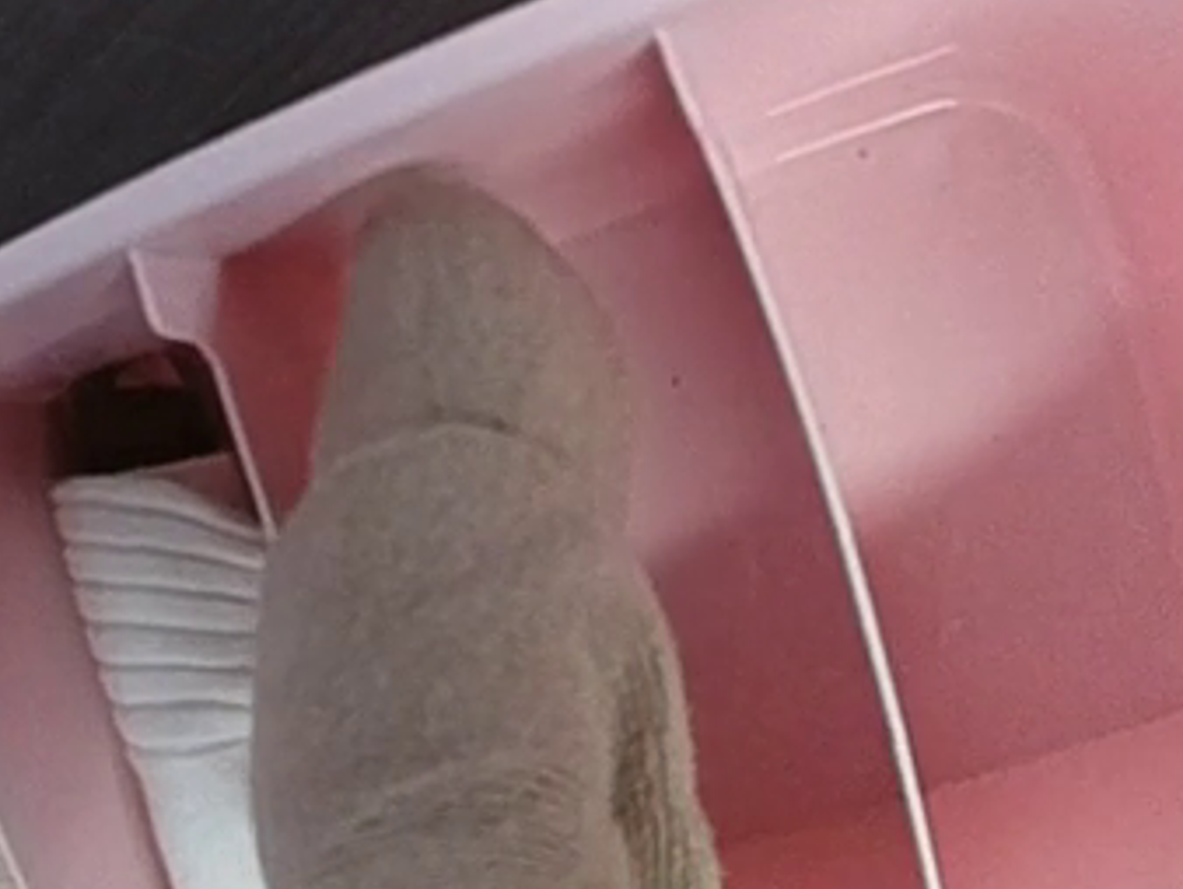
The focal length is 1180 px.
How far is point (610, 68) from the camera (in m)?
0.106
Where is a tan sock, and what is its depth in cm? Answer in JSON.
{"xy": [488, 859], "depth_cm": 7.9}
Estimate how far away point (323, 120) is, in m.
0.108
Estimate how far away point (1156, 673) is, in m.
0.161
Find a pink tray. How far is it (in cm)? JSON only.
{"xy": [988, 190], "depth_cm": 16.1}
